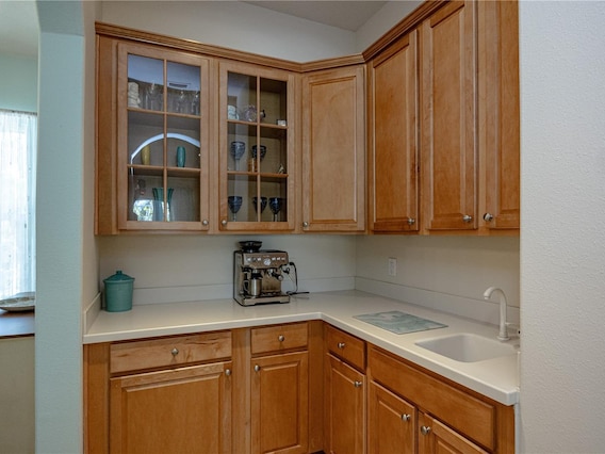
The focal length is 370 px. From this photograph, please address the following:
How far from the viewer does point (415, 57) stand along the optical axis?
1.80 meters

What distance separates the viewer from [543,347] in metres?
0.93

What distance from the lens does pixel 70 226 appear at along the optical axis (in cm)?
150

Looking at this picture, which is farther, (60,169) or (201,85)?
(201,85)

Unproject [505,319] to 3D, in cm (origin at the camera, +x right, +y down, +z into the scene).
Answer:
(86, 39, 154)

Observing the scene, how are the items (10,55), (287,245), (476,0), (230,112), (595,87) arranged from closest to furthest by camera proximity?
(595,87) → (476,0) → (230,112) → (287,245) → (10,55)

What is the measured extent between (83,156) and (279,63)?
1.28 m

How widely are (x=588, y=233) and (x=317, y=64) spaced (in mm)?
1878

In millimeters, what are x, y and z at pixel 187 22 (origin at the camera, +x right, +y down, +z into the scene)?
(-734, -1307, 2351)

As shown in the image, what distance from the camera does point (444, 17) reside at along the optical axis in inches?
63.5

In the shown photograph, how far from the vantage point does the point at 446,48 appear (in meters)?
1.61

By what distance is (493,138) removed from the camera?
1.39m

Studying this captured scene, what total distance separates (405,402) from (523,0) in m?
1.41

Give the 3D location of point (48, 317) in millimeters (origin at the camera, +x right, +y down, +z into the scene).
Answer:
(-1020, 362, 1477)

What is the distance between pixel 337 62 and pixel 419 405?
6.34 feet

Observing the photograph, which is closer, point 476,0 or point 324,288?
point 476,0

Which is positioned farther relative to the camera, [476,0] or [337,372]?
[337,372]

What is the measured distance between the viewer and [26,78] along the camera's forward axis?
127 inches

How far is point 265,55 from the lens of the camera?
241 centimetres

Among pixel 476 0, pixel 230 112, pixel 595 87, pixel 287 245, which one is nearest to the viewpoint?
pixel 595 87

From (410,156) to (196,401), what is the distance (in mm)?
1618

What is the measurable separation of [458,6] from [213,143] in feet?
4.52

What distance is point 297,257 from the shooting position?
2.64 metres
